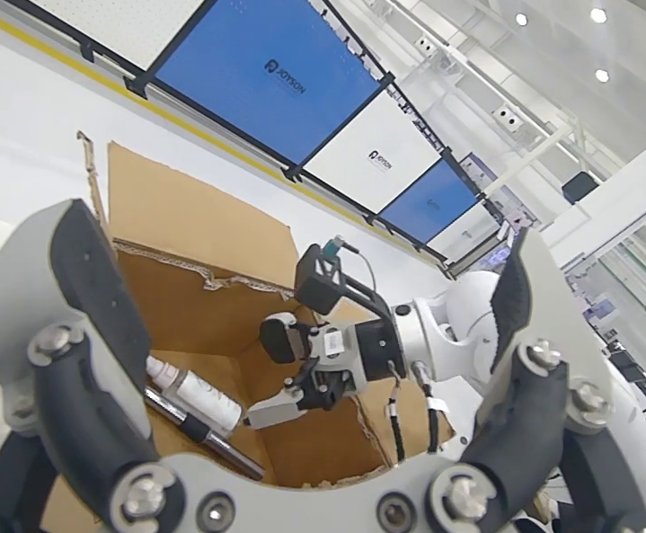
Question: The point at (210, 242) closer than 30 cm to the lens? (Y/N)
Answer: N

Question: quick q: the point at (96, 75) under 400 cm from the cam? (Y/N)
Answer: Y

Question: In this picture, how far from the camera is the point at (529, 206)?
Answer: 749 cm

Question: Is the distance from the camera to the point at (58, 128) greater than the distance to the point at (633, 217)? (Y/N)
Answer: N

